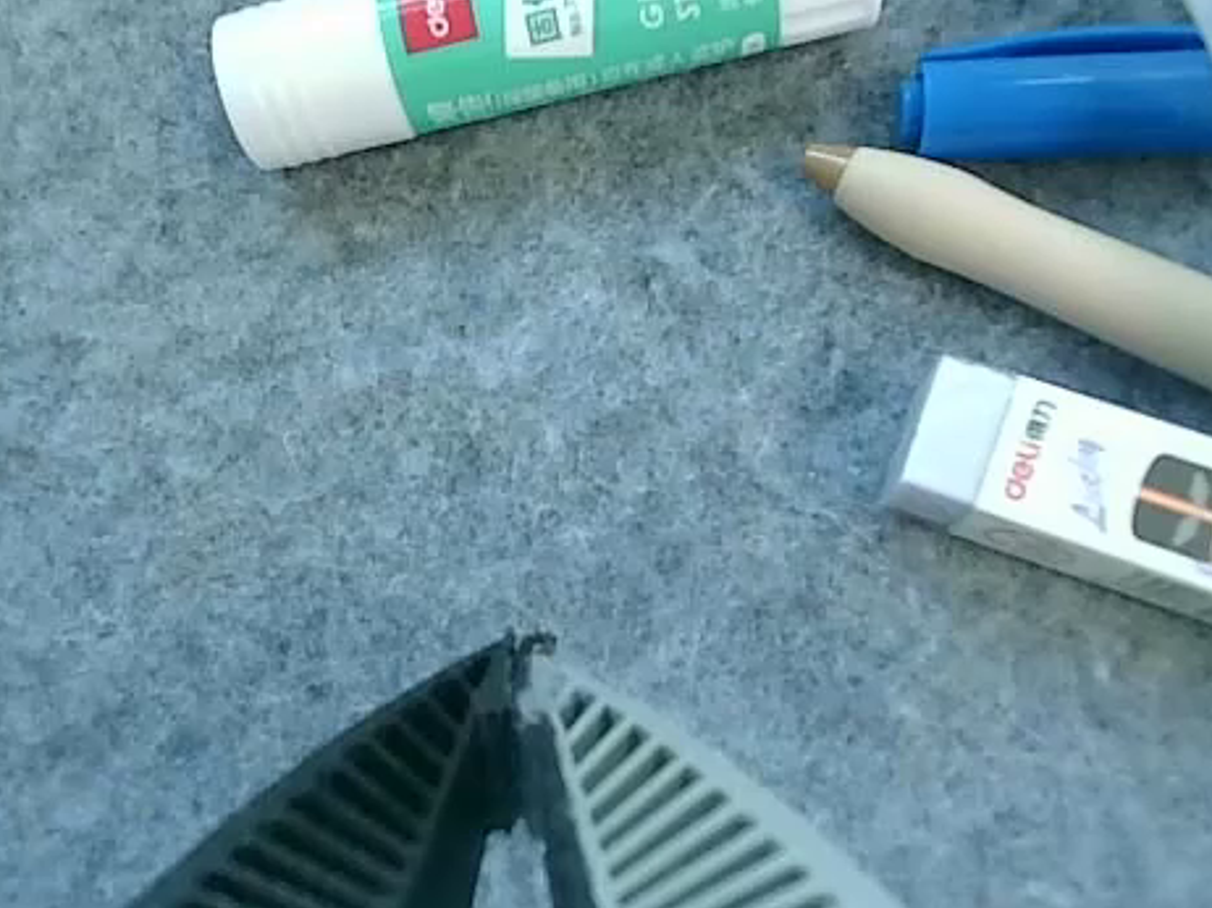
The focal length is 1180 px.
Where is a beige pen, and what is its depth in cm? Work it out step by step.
Location: (1105, 287)
Edges: (1076, 328), (1115, 239)
Size in the image = sqrt((1115 - 1076)^2 + (328 - 239)^2) = 97 px
Real size: about 1.1 cm
Distance from the camera = focal length * real size / size in the image = 1180 * 1.1 / 97 = 13.4 cm
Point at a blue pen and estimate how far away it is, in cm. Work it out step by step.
Location: (1076, 98)
Edges: (1070, 31), (1074, 156)
Size in the image = sqrt((1074 - 1070)^2 + (156 - 31)^2) = 125 px
Real size: about 1.6 cm
Distance from the camera = focal length * real size / size in the image = 1180 * 1.6 / 125 = 15.1 cm
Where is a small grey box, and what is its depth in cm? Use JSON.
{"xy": [1158, 518], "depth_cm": 13.2}
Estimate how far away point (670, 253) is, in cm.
15.3
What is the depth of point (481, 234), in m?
0.16
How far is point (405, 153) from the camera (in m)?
0.16
